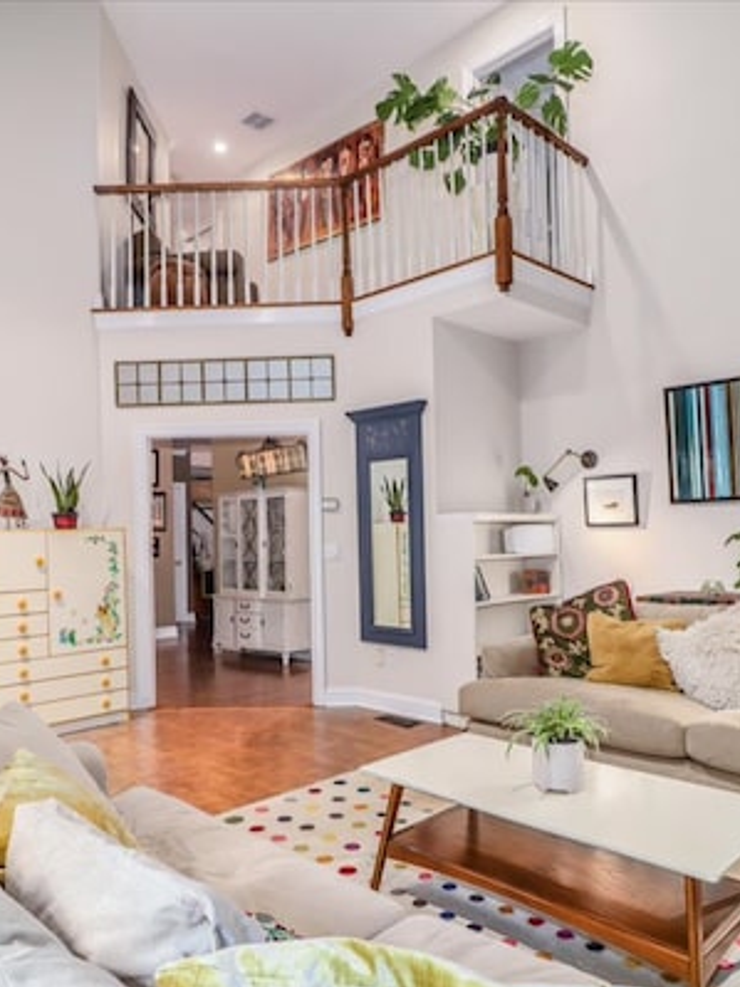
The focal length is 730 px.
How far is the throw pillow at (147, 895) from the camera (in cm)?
94.6
